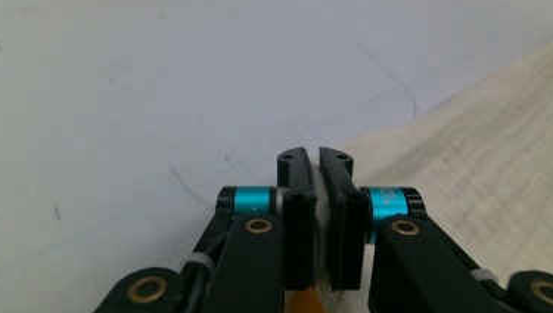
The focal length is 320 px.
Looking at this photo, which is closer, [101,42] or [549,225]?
[549,225]

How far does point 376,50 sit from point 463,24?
4.38 inches

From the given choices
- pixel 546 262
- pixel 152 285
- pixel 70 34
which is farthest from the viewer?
pixel 70 34

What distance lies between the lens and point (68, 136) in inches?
5.22

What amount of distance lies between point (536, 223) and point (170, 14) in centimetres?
22.9

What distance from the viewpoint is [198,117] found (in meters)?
0.151

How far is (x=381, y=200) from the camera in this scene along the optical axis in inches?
3.20

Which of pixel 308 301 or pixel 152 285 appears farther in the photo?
pixel 308 301

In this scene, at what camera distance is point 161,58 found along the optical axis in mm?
172

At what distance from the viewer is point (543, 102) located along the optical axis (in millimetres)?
215

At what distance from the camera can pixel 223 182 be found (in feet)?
0.435

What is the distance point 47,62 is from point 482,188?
0.730 ft

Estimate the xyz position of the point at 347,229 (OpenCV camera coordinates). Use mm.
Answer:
(18, 18, 79)

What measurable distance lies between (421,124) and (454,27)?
0.138 metres

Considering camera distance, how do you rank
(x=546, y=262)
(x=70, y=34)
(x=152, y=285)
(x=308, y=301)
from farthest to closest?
(x=70, y=34), (x=546, y=262), (x=308, y=301), (x=152, y=285)

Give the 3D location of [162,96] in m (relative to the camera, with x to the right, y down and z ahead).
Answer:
(-0.055, -0.029, 0.155)

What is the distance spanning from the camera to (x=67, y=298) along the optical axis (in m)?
0.098

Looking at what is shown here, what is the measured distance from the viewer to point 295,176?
8.8 cm

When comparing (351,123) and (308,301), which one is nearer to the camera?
(308,301)

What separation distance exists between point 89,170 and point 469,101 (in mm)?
212

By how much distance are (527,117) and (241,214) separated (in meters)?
0.210

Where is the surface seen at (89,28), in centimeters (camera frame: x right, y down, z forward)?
(-10.3, -7.0, 17.6)

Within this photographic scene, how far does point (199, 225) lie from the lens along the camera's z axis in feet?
0.393
